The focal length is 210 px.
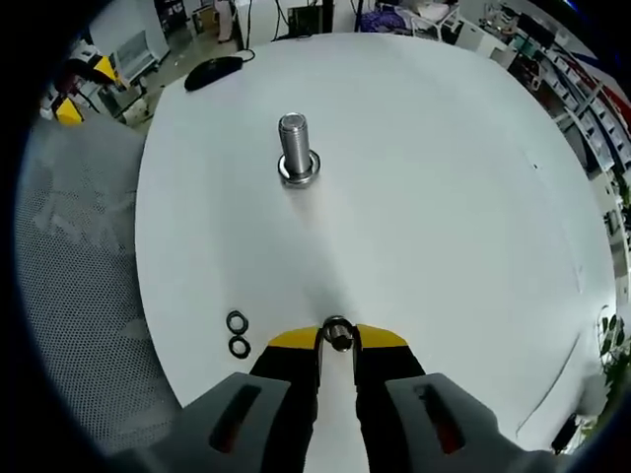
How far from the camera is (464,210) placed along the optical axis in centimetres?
17.8

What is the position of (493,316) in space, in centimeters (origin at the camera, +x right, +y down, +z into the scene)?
(15.9, 7.9, 14.6)

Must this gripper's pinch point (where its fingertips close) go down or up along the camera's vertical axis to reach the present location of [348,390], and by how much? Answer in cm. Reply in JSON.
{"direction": "down", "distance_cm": 6.3}

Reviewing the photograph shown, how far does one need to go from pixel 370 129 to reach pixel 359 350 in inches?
8.18

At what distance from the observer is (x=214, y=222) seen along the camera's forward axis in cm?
16.5

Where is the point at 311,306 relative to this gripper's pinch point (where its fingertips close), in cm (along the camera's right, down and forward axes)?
(-2.5, -0.3, 2.0)

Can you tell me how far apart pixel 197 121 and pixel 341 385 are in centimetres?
33.6

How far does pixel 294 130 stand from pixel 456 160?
188 millimetres

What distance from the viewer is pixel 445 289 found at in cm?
15.4

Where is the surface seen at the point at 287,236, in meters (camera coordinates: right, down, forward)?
(-0.034, 0.000, 0.164)

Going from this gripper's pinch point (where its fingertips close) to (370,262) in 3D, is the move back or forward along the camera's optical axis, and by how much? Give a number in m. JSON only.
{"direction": "forward", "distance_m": 0.032}

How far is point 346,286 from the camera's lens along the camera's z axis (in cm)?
15.3

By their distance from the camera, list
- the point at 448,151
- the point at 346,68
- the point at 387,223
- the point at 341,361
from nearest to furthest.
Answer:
the point at 341,361 → the point at 387,223 → the point at 448,151 → the point at 346,68

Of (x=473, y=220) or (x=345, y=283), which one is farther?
(x=473, y=220)

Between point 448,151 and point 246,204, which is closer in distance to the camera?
point 246,204

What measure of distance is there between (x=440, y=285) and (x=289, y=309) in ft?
0.406

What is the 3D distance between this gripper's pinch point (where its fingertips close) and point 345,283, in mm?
33

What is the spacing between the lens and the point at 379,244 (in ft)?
0.537

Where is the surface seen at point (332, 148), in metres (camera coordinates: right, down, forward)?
(0.003, -0.086, 0.192)

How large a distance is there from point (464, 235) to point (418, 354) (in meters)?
0.116

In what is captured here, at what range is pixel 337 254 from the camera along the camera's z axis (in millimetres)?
161

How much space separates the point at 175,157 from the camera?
18.9 centimetres

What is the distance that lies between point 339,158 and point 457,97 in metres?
0.274

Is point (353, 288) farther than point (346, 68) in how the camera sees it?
No

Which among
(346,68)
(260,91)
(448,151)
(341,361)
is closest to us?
(341,361)

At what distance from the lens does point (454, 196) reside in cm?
18.2

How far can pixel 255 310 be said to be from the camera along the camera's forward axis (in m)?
0.145
